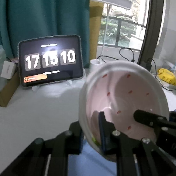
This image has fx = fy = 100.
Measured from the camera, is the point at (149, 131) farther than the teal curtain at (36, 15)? no
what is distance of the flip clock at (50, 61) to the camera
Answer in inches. The camera is 12.9 in from the flip clock at (50, 61).
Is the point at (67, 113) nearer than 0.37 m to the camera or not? yes
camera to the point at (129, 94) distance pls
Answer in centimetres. Approximately 14.5 cm.
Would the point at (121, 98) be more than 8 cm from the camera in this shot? yes
